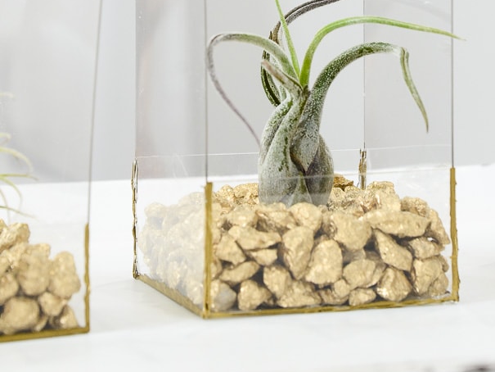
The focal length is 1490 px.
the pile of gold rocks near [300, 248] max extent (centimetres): 10.0
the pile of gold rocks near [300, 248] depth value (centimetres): 48.5
